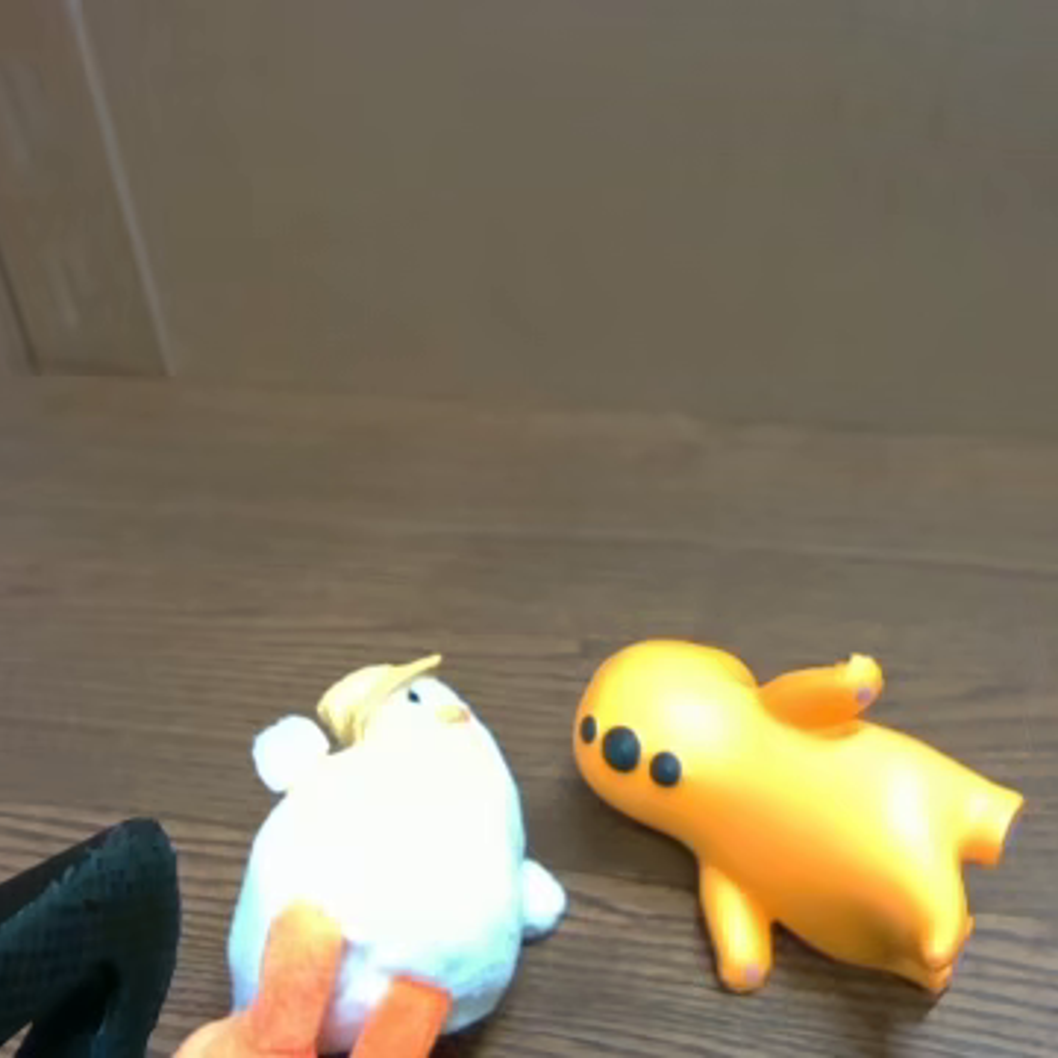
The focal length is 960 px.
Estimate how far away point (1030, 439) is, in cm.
60.0
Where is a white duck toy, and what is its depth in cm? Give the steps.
Position in the image: (389, 841)
Edges: (231, 931), (516, 800)
Apparent span = √((516 − 231)² + (931 − 800)²) = 314 px
Actual span ≈ 8.2 cm
Distance from the camera = focal length × actual span / apparent span = 960 × 8.2 / 314 = 25.1 cm
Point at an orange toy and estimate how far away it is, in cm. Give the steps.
Position in the image: (827, 812)
Edges: (616, 808), (1005, 839)
Apparent span = √((1005 − 616)² + (839 − 808)²) = 390 px
Actual span ≈ 11.2 cm
Distance from the camera = focal length × actual span / apparent span = 960 × 11.2 / 390 = 27.6 cm
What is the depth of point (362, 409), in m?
0.63
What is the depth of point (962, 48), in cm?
49.7
